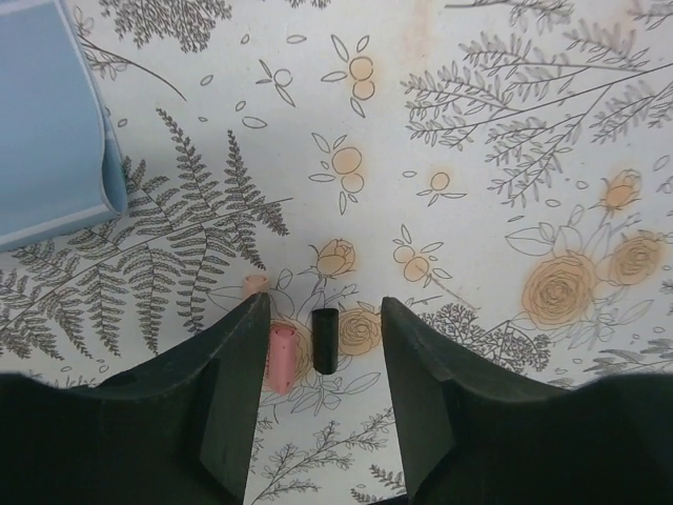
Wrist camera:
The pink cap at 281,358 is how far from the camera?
7.6 in.
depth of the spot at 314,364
7.8 in.
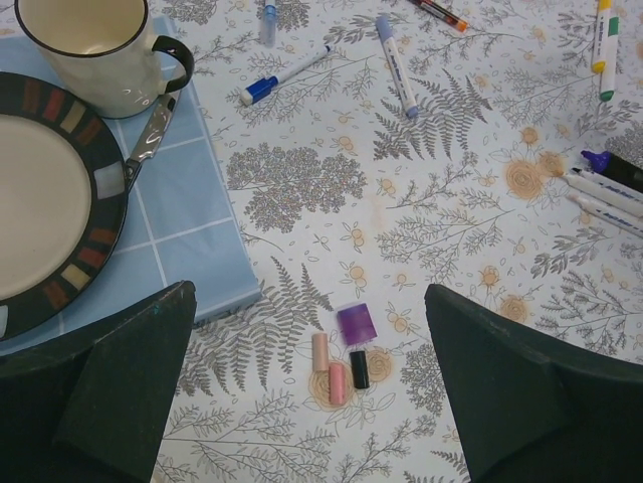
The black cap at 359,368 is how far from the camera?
12.9 in.
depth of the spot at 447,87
16.9 in.
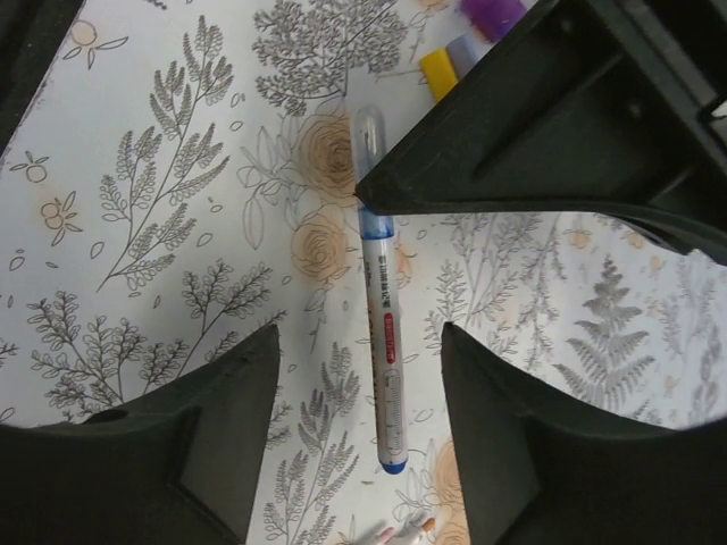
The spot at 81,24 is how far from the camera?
6.1 in.
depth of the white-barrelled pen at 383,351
6.0 in.
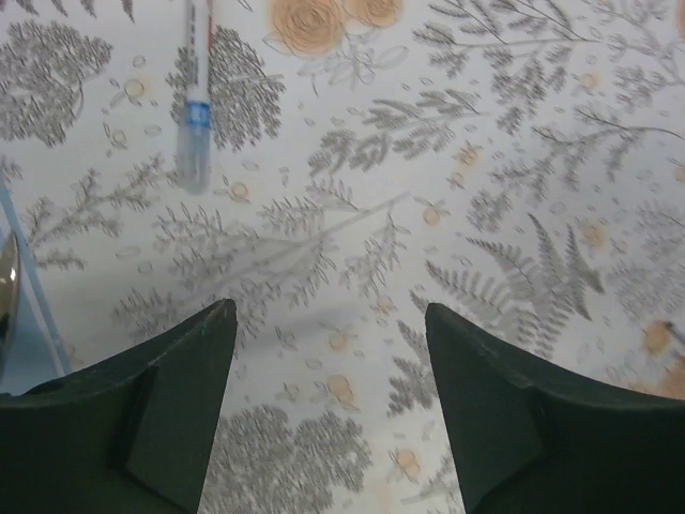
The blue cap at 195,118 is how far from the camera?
8.1 in.
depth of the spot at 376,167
9.2 in.
